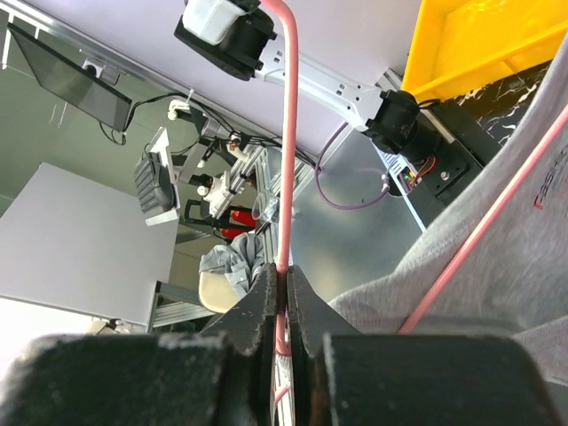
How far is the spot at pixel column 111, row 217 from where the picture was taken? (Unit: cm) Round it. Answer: About 239 cm.
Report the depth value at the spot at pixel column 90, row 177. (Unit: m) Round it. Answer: About 2.57 m.
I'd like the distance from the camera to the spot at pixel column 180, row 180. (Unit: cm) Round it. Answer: About 93 cm.
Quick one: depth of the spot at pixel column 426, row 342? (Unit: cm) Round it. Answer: About 3 cm.
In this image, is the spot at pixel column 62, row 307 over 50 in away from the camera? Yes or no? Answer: Yes.
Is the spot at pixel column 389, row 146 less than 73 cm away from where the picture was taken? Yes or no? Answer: Yes.
